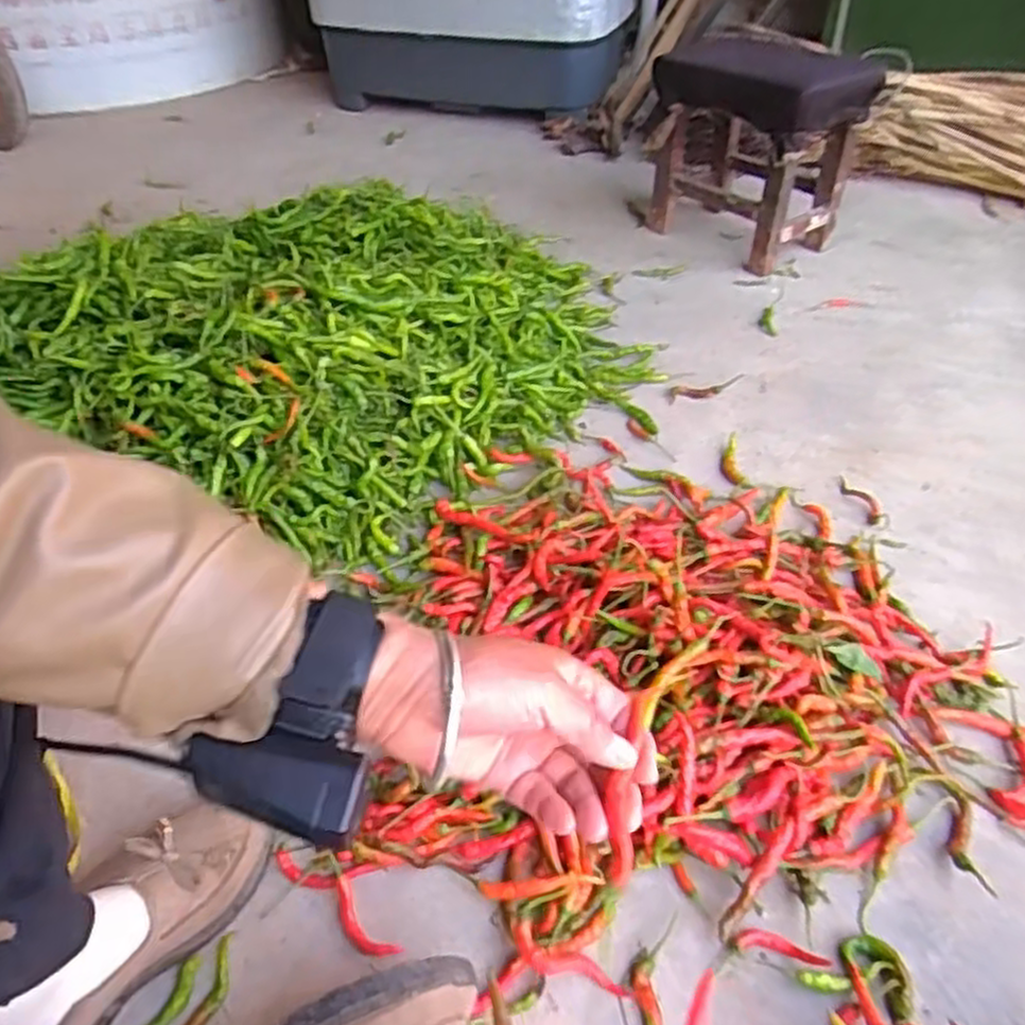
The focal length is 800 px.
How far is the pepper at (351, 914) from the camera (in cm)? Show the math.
Edges: (337, 873), (394, 955)
Actual size ≈ 6.8 cm
Size in the image = sqrt((394 - 337)^2 + (955 - 873)^2) = 100 px
Distance from the camera = focal length * actual size / size in the image = 800 * 6.8 / 100 = 54.4 cm
